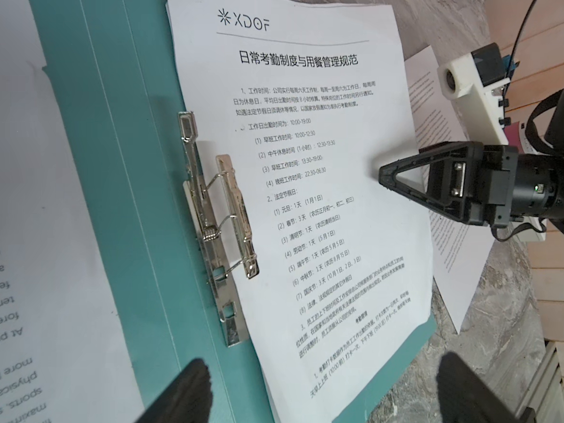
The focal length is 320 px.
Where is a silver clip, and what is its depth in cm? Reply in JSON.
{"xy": [219, 268], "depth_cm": 19.4}
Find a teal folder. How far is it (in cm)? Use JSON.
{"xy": [103, 28], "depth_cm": 17.3}
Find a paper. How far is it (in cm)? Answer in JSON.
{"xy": [292, 82], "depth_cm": 26.0}
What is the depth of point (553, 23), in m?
0.648
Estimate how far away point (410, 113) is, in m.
0.386
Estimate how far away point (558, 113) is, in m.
0.283
